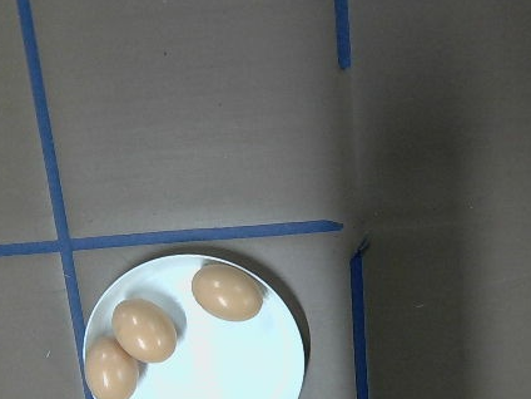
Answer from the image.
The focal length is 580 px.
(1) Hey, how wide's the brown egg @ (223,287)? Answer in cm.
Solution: 5.8
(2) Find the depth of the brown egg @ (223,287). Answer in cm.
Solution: 45.1
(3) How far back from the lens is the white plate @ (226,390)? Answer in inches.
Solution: 19.7
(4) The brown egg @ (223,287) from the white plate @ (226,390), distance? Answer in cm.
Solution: 10.3
